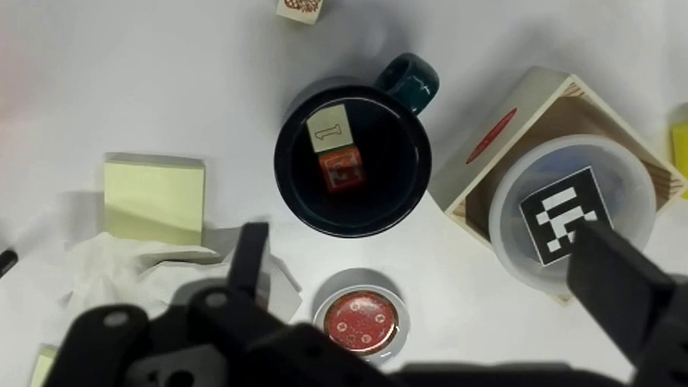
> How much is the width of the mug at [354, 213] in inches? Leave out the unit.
4.0
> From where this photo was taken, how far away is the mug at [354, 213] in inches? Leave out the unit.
15.8
